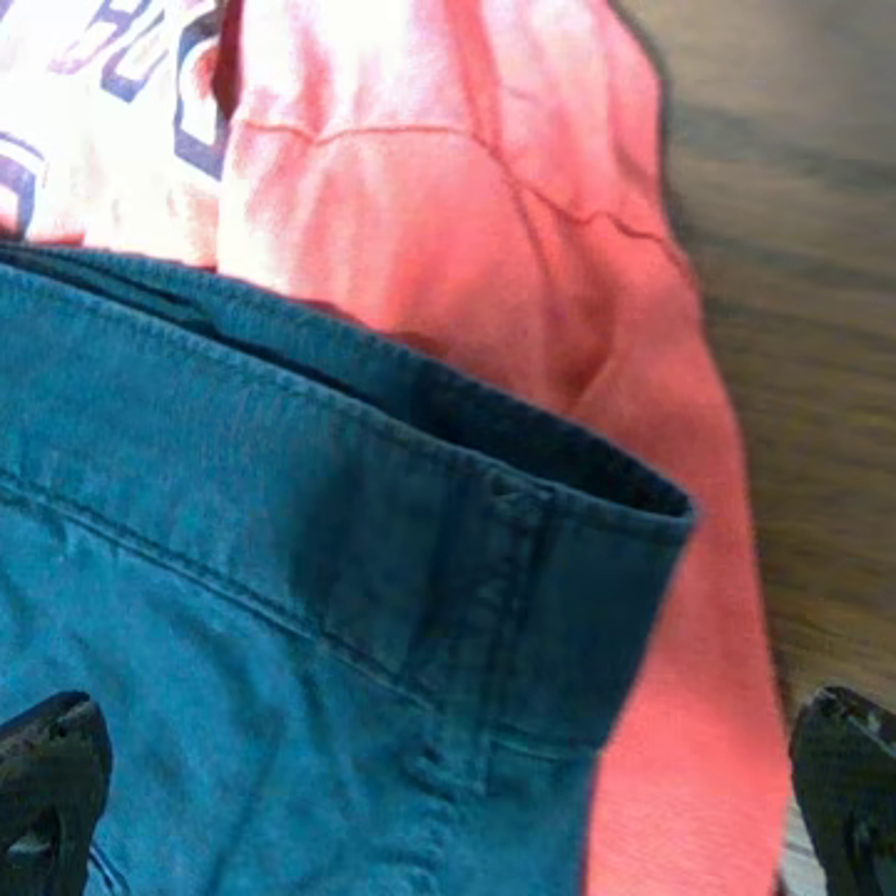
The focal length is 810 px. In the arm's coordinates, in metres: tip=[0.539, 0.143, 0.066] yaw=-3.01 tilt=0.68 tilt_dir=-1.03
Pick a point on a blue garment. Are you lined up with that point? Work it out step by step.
Blue garment: at (46, 471)
Where the gripper would land, going straight down: (510, 700)
Error right in the picture ≈ -0.089 m
Error up in the picture ≈ 0.037 m
Picture right, in the arm's axes = (cos(yaw), sin(yaw)) = (cos(-3.01), sin(-3.01)) = (-0.991, -0.131)
Picture up, in the arm's axes = (-sin(yaw), cos(yaw)) = (0.131, -0.991)
Move = error right * picture right + error up * picture up = -0.089 * (-0.991, -0.131) + 0.037 * (0.131, -0.991) = (0.093, -0.025) m
New position = tip + move = (0.539, 0.143) + (0.093, -0.025) = (0.632, 0.118) m
Length of the move = sqrt(0.093^2 + (-0.025)^2) = 0.096 m
Lined up (within 0.02 m)? 0.096 >= 0.02, so no
